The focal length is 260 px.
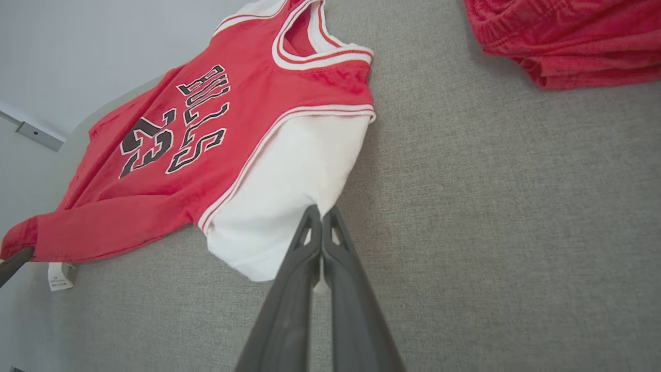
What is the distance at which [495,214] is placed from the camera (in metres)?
0.128

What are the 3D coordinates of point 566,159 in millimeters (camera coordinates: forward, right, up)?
(125, 121, 12)

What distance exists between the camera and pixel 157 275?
0.204m

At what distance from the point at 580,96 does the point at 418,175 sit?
0.099 metres

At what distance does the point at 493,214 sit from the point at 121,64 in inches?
32.76

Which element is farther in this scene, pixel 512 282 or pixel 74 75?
pixel 74 75

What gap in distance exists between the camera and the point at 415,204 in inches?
5.68

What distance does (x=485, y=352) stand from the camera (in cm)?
10.7

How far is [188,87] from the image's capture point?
11.97 inches

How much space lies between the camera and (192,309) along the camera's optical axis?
180mm

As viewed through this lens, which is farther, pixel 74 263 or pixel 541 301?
pixel 74 263

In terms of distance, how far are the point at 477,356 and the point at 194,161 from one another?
0.240 meters

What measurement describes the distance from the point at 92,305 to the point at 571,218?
0.369 m

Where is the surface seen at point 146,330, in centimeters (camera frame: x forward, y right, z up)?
(19.2, -14.3, -11.5)

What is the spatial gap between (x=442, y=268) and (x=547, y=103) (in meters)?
0.112

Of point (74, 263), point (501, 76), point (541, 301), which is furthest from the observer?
point (74, 263)

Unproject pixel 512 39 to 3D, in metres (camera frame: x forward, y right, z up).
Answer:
(0.133, 0.099, 0.078)

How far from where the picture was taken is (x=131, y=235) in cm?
22.2

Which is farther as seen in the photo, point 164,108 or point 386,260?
point 164,108

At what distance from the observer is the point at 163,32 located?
0.535 metres

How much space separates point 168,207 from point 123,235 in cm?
6.3

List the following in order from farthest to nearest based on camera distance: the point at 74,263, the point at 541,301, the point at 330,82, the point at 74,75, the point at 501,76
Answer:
the point at 74,75, the point at 74,263, the point at 330,82, the point at 501,76, the point at 541,301

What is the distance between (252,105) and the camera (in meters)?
0.231
